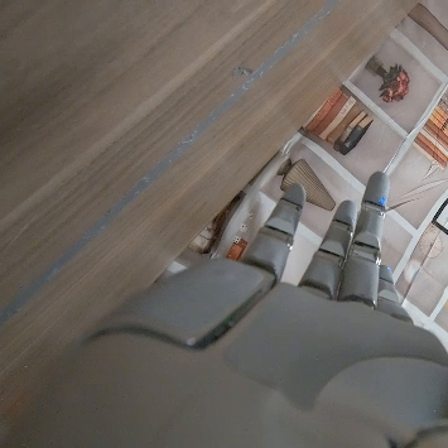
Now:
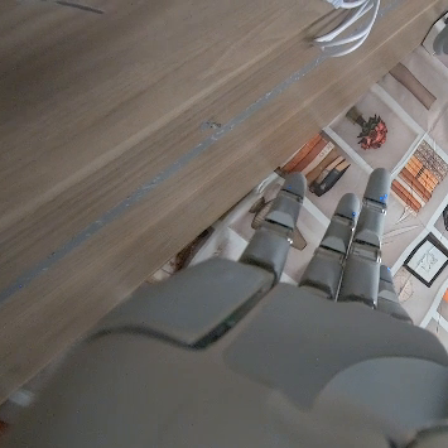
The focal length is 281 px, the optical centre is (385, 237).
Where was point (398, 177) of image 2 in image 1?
[423, 130]
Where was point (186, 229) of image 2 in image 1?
[220, 192]
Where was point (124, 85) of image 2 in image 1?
[162, 16]
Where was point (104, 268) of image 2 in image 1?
[152, 230]
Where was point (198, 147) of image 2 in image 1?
[231, 97]
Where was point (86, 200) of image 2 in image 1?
[133, 153]
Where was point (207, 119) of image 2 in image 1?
[238, 64]
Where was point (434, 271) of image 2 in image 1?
out of view
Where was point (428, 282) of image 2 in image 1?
out of view
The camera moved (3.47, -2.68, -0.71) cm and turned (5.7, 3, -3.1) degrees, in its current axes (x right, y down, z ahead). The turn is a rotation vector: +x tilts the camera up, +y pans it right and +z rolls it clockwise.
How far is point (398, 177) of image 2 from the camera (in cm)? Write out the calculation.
Same point in image 1: (423, 130)
Lens distortion: small, but non-square pixels can throw off triangulation
Depth ≈ 73.0 cm
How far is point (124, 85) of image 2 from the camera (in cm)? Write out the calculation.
Same point in image 1: (162, 16)
Lens distortion: small, but non-square pixels can throw off triangulation
Depth ≈ 20.5 cm
